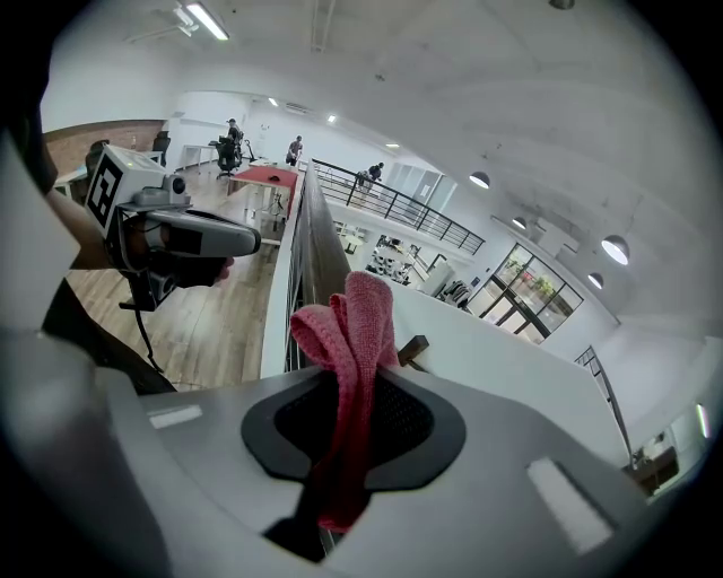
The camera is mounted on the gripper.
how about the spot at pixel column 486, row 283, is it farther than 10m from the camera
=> no
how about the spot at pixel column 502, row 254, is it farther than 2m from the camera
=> yes
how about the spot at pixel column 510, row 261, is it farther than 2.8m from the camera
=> yes
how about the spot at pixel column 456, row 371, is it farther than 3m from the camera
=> no
